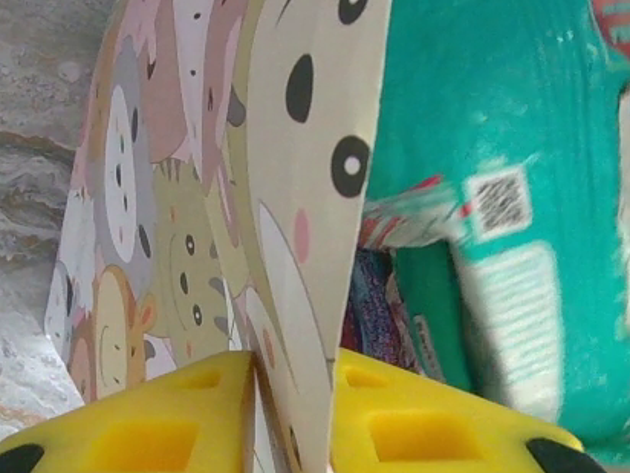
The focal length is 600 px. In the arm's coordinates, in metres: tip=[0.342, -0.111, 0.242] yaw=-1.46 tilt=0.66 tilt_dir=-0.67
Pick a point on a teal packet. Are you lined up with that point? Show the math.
Teal packet: at (566, 114)
Spot straight below the gripper: (181, 313)
Gap right in the picture ≈ 0.062 m
Gap up in the picture ≈ 0.042 m
Picture right, in the arm's axes = (cos(yaw), sin(yaw)) = (cos(-1.46), sin(-1.46)) = (0.111, -0.994)
Picture up, in the arm's axes = (-sin(yaw), cos(yaw)) = (0.994, 0.111)
Move = gap right · picture right + gap up · picture up = 0.062 · (0.111, -0.994) + 0.042 · (0.994, 0.111) = (0.049, -0.057) m
Target = tip + move = (0.342, -0.111) + (0.049, -0.057) = (0.391, -0.168) m
Length of the move = √(0.049² + (-0.057)²) = 0.075 m
Lined up (within 0.02 m)? 0.075 ≥ 0.02, so no
